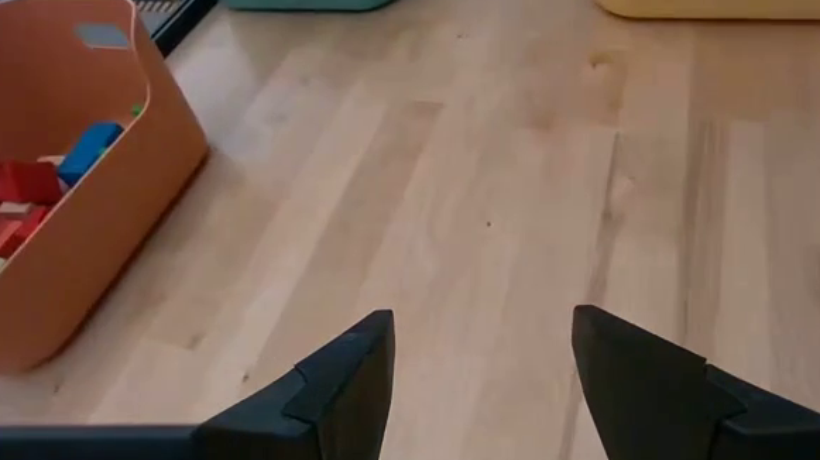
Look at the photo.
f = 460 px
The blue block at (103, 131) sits 43.6 centimeters from the gripper's fingertips.
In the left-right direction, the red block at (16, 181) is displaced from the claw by 33.7 centimeters to the left.
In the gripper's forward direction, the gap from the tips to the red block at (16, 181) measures 25.2 centimeters.
